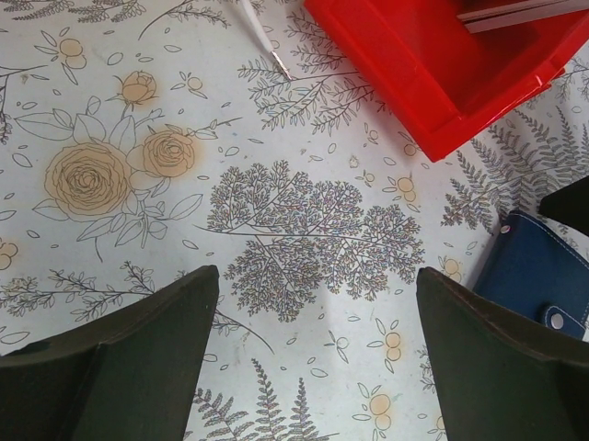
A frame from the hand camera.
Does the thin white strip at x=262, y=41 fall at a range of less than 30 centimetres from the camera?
Yes
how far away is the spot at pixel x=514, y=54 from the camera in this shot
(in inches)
10.8 inches
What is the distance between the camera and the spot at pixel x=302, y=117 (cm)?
23.9 centimetres
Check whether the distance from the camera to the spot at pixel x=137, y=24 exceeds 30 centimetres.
No
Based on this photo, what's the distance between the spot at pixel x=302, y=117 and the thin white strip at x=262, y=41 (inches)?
1.9 inches
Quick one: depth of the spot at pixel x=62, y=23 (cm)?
21.8 centimetres
